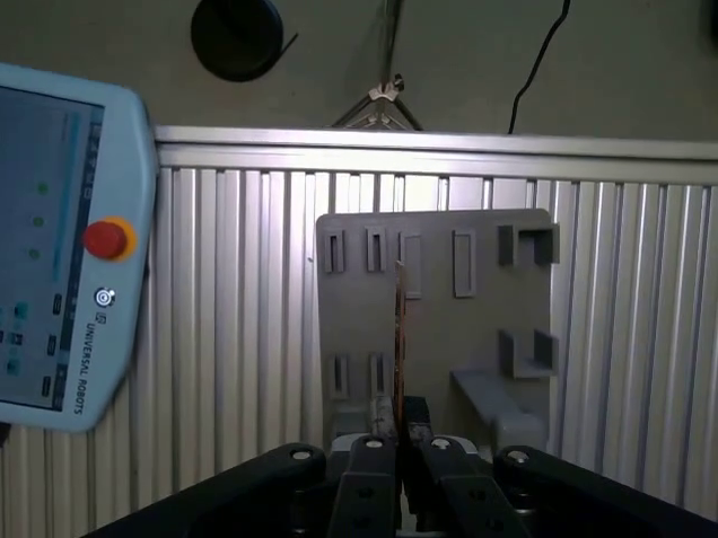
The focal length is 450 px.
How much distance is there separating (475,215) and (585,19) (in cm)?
111.3

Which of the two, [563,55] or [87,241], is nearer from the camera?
[87,241]

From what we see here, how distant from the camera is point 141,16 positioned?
1173mm

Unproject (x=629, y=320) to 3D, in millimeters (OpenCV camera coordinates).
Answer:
(248, 48, 404)

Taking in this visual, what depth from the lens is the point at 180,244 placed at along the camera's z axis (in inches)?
15.68

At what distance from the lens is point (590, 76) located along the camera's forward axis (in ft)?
3.890

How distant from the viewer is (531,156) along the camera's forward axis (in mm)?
397

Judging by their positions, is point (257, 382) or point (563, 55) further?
point (563, 55)

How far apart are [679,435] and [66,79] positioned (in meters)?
0.619

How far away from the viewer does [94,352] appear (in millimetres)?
370

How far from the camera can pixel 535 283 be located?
0.396 m

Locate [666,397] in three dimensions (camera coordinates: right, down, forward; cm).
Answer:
(28.6, 12.0, 40.8)

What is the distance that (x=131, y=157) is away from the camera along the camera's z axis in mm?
361

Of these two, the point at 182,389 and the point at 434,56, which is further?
the point at 434,56

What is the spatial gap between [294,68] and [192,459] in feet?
3.405

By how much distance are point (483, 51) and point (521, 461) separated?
1.256 metres

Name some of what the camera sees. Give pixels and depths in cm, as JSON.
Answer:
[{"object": "control tablet", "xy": [54, 237], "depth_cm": 36.8}, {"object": "grey tray", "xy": [438, 338], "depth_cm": 39.7}, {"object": "slatted counter", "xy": [247, 280], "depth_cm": 40.0}]

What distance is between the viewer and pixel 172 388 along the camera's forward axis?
0.406 meters
